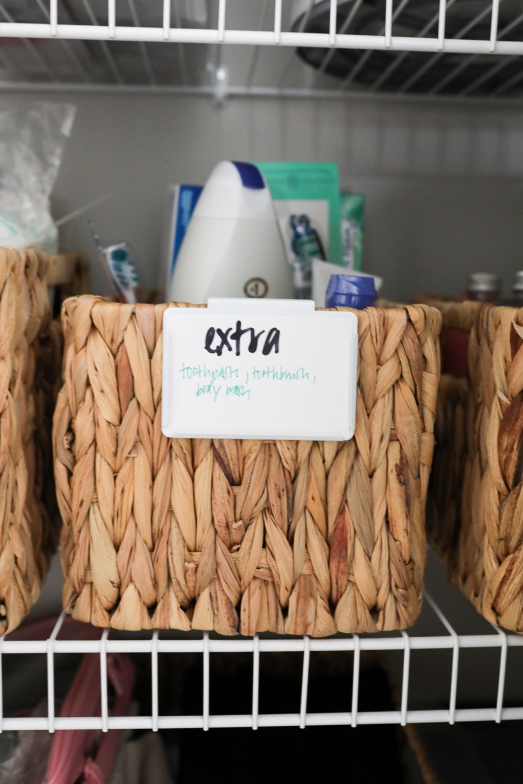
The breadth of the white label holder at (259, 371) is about 10 centimeters.
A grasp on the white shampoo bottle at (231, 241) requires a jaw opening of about 8 centimeters.
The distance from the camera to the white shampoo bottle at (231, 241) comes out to 66 centimeters.
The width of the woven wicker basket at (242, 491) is 18 centimeters.
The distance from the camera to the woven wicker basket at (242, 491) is 58 centimeters.
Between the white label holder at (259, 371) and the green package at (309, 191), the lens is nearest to the white label holder.
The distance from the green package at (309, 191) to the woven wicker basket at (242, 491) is 28 centimeters.
